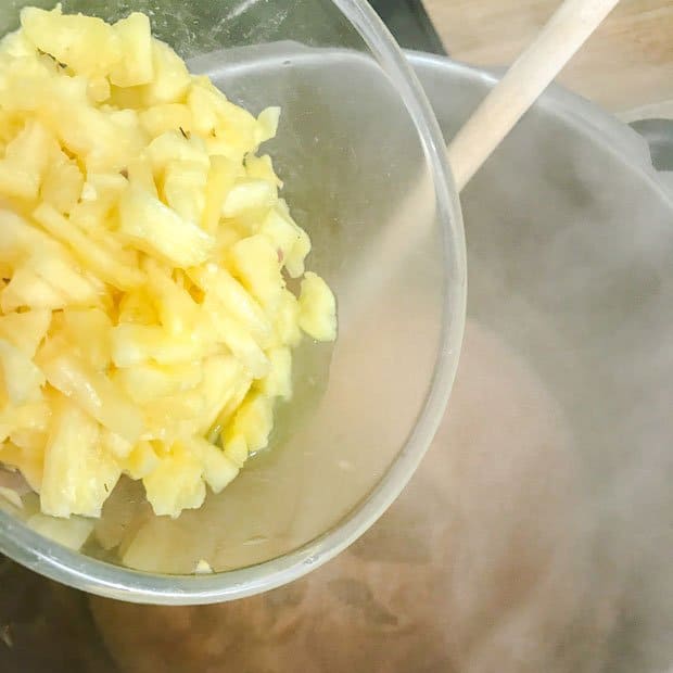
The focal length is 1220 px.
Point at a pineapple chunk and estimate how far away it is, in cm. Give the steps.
Pixel: (75, 466)
Edge pixels: (70, 400), (77, 513)
Size in the image = √((77 - 70)² + (513 - 400)²) = 113 px
Actual size ≈ 3.5 cm
Depth = focal length · actual size / size in the image = 1220 · 3.5 / 113 = 37.8 cm
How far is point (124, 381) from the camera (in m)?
0.38
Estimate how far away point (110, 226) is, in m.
0.38
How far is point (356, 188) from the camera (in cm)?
46.3
